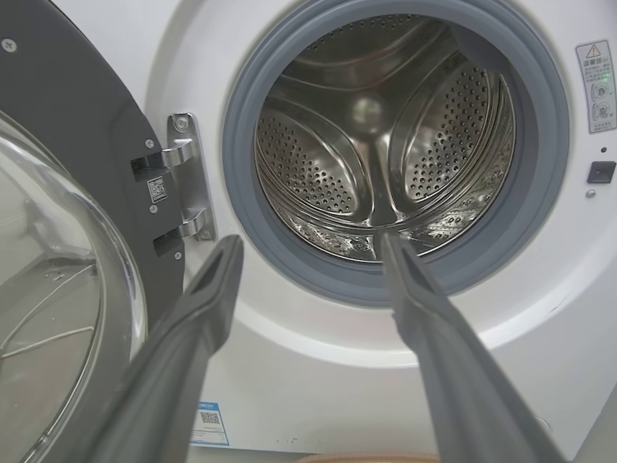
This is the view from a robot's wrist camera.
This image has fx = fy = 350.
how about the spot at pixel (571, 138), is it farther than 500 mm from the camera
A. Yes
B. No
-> B
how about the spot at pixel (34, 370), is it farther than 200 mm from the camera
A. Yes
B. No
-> A
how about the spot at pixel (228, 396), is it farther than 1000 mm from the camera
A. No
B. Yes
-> A
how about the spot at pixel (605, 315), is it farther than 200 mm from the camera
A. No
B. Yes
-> B
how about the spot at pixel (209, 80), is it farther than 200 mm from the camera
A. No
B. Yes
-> B
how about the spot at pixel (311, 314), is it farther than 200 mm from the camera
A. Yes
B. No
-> A
